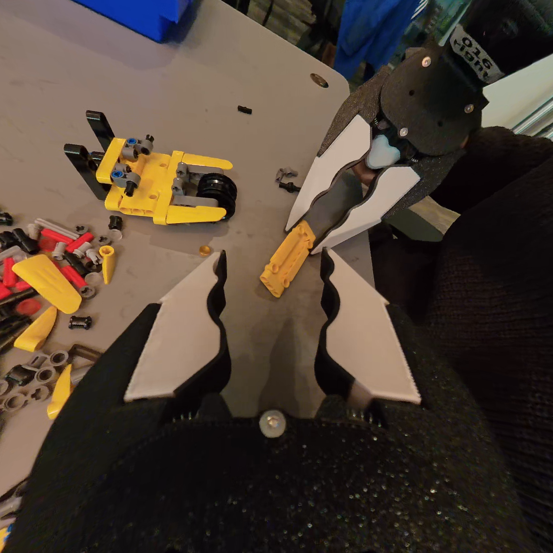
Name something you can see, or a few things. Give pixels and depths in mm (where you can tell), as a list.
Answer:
- small orange round stud [204, 250]
- blue bin [134, 15]: 240 mm

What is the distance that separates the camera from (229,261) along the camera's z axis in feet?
0.593

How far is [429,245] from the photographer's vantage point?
294 mm

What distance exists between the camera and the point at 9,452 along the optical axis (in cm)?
10.0

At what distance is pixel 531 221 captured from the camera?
17.4cm

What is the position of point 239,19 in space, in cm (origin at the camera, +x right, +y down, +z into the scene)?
(-5.8, -40.5, 36.6)

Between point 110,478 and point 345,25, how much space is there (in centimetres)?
201.0

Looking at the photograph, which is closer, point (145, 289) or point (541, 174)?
point (145, 289)

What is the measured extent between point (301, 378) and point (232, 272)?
9.2cm

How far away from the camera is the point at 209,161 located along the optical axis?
0.602 ft

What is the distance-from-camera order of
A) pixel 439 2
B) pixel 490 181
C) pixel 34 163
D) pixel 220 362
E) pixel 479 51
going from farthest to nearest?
pixel 439 2 → pixel 490 181 → pixel 34 163 → pixel 479 51 → pixel 220 362

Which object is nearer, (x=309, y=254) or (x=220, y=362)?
(x=220, y=362)

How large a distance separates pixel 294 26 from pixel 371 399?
3.674m

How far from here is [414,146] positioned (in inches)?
6.76

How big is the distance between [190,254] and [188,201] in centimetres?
3.7

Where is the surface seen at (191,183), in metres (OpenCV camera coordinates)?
(-0.070, -0.078, 0.193)

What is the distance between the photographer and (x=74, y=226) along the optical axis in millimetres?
144

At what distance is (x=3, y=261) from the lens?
0.406 ft
